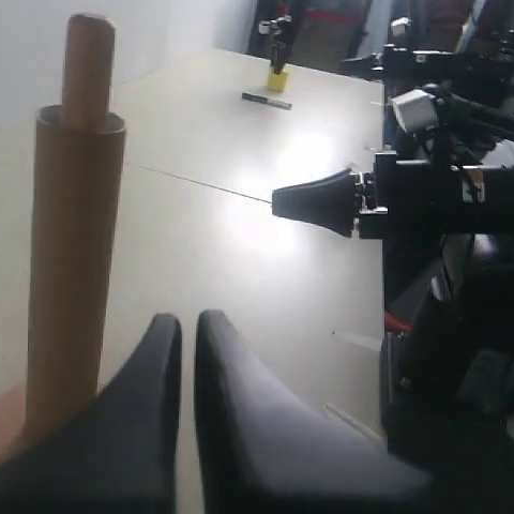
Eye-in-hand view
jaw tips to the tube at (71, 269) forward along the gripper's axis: 0.18 m
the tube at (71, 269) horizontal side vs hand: Left
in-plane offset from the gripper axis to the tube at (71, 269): 0.07 m to the left / 0.05 m down
